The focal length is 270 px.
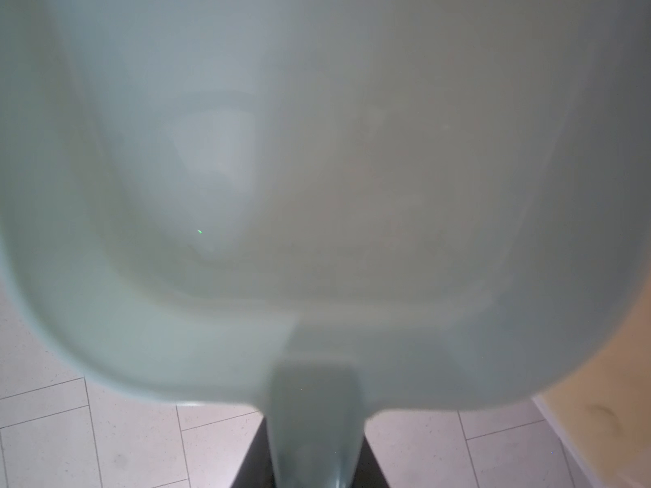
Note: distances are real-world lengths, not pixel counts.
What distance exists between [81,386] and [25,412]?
80 millimetres

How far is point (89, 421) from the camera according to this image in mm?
336

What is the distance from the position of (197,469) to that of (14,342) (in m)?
0.298

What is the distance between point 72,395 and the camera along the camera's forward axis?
33.8 cm

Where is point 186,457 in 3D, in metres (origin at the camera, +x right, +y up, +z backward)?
(-0.187, -0.269, -0.340)

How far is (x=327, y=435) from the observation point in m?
0.073

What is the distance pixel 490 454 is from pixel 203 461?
38.9cm

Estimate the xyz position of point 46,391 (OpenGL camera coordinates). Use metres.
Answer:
(-0.382, -0.188, -0.334)

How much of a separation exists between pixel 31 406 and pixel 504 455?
64.9 cm

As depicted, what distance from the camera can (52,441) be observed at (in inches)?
12.85

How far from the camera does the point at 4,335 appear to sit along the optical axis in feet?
1.089

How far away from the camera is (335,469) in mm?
65

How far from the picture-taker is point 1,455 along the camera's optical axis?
1.035 feet

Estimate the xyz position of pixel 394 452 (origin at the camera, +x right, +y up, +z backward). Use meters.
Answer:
(0.092, -0.262, -0.361)

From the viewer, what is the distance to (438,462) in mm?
366

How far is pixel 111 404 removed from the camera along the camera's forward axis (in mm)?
342

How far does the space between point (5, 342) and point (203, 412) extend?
0.284 meters
